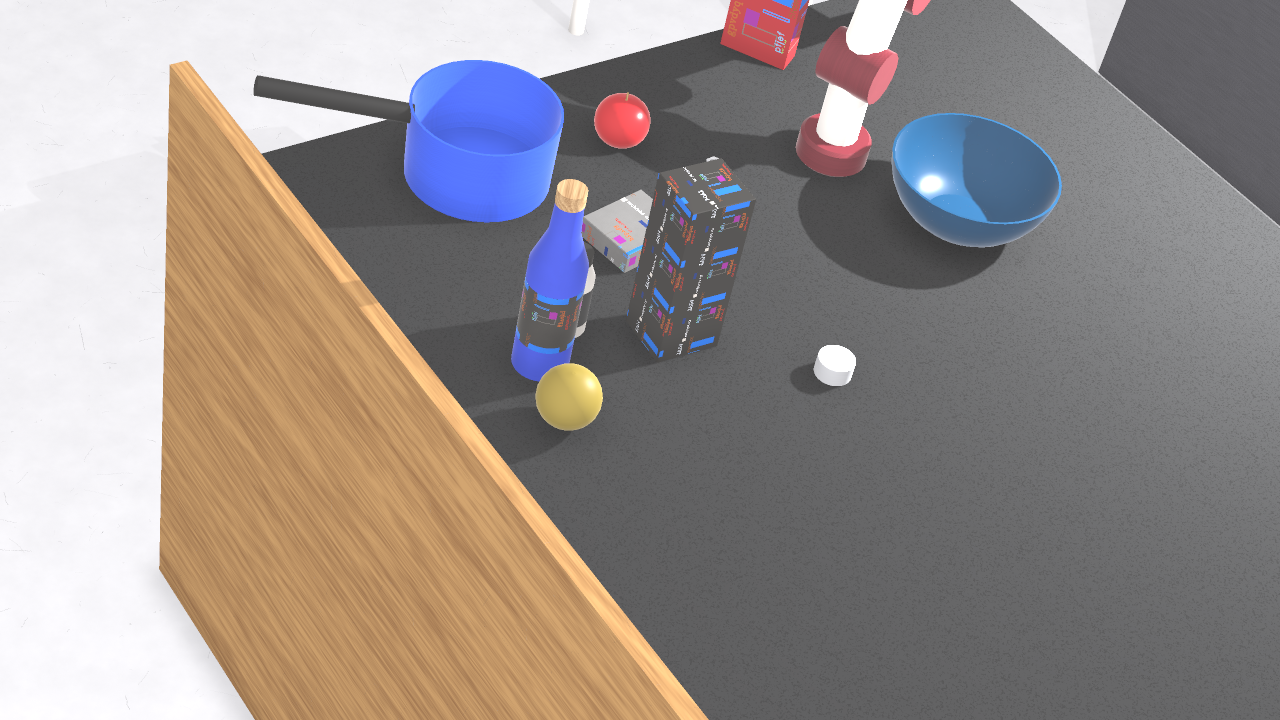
[request] Quick one: depth of the bottle at (553, 288), in m? Just the number.
[reply] 2.09
[request] The pot at (466, 121) vs the ball at (569, 396), which is nearer the lens?
[reply] ball
[request] What's the depth to the bowl at (973, 179), in m? Just the number.
[reply] 2.52
